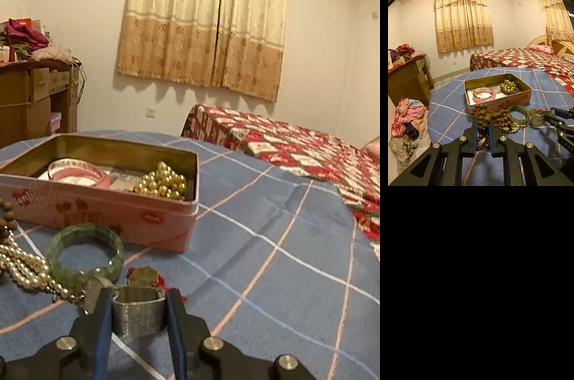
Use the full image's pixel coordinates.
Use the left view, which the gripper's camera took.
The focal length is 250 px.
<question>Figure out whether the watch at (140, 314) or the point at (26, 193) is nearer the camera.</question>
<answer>the watch at (140, 314)</answer>
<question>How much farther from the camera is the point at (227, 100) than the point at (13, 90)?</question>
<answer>approx. 142.1 cm</answer>
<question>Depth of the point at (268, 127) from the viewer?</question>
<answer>approx. 110.3 cm</answer>
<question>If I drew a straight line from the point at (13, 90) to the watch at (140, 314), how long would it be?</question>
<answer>approx. 123.7 cm</answer>
